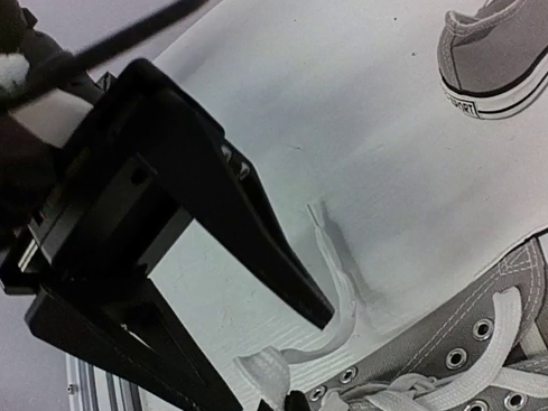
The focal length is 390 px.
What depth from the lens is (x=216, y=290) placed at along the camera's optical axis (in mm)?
282

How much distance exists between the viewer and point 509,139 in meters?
0.201

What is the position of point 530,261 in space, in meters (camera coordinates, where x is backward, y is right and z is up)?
(-0.135, 0.106, -0.023)

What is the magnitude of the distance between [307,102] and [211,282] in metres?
0.165

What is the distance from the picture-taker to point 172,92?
4.59 inches

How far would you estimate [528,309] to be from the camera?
12.4cm

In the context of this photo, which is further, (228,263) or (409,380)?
(228,263)

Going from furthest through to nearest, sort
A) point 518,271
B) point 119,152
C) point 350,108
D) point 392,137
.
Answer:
point 350,108 > point 392,137 > point 518,271 > point 119,152

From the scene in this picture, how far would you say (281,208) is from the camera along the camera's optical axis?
0.280 meters

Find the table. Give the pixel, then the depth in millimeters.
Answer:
(249, 265), 112 millimeters

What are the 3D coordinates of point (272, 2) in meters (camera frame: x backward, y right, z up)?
(-0.425, -0.003, 0.245)

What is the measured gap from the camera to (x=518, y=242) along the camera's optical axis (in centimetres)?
17.6

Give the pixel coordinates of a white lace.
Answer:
[272,371]

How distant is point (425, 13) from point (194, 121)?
266mm

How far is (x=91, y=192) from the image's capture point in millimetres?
113

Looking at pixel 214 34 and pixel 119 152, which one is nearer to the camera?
pixel 119 152

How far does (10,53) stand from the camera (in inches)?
4.82

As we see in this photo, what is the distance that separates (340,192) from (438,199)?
0.224 ft

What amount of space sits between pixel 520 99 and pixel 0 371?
0.690m
